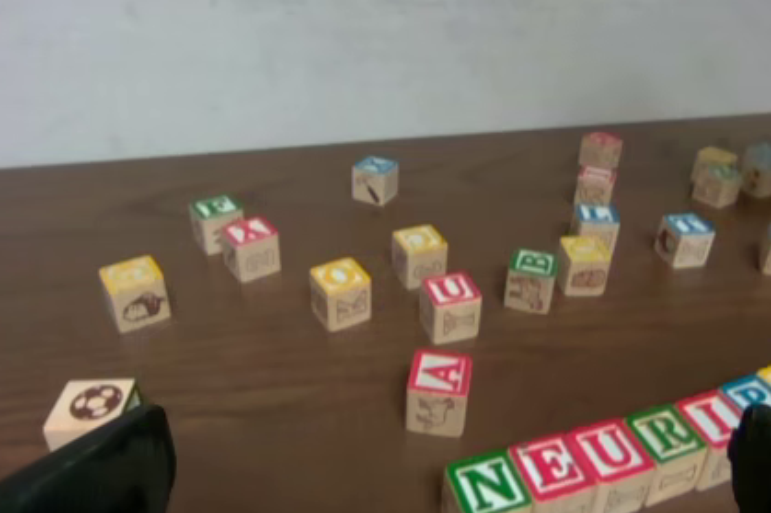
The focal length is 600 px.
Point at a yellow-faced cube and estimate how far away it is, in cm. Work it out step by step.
Pixel: (416, 243)
Edge pixels: (392, 256), (446, 256)
Size in the image = 446 − 392 = 54 px
True size ≈ 3.7 cm
Distance = focal length × true size ÷ size in the image = 600 × 3.7 ÷ 54 = 41.1 cm
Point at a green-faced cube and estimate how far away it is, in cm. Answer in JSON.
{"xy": [486, 495], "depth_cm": 24.4}
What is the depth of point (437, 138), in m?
0.66
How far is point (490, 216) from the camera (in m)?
0.51
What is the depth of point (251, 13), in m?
0.54
